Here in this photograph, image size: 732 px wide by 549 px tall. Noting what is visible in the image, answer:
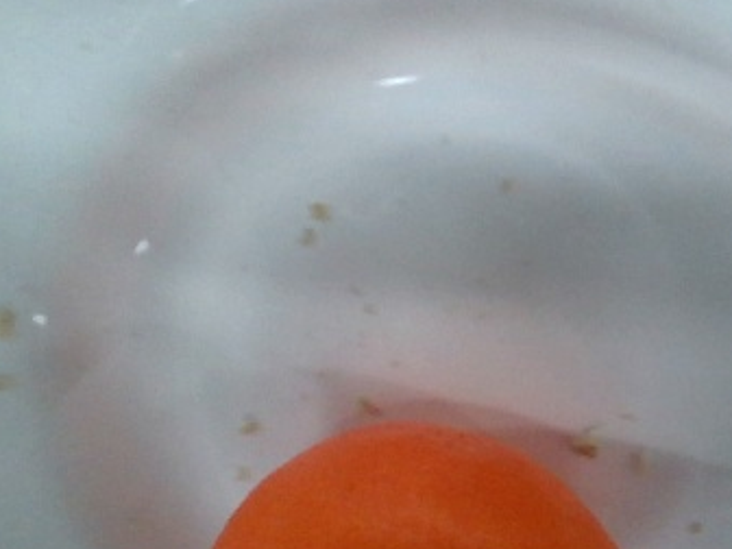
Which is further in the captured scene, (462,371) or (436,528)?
(462,371)

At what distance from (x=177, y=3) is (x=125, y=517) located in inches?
4.15

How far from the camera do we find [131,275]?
0.570 ft

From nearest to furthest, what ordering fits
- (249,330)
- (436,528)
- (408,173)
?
(436,528) → (408,173) → (249,330)

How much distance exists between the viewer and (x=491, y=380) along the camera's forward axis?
160 millimetres

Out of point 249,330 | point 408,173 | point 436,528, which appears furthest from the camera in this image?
point 249,330

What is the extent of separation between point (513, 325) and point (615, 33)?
0.05 meters

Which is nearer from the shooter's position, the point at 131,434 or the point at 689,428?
the point at 689,428

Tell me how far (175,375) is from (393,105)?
7.5 cm

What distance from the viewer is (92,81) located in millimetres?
160

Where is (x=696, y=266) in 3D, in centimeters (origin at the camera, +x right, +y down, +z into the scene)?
(5.7, -0.1, 14.1)

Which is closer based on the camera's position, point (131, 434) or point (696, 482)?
point (696, 482)

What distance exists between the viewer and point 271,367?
0.568ft

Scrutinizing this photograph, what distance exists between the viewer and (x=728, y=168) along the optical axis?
0.436ft

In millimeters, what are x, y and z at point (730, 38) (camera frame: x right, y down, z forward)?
(55, -36, 124)

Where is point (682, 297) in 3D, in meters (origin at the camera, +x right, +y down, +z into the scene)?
(0.056, 0.004, 0.144)

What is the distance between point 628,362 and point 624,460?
2.1cm

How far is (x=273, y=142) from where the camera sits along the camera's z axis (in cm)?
15.4

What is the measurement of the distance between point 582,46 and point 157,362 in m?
0.11

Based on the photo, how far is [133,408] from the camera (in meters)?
0.18

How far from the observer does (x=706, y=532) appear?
0.514 ft

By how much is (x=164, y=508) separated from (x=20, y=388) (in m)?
0.04

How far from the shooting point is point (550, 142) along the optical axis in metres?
0.14
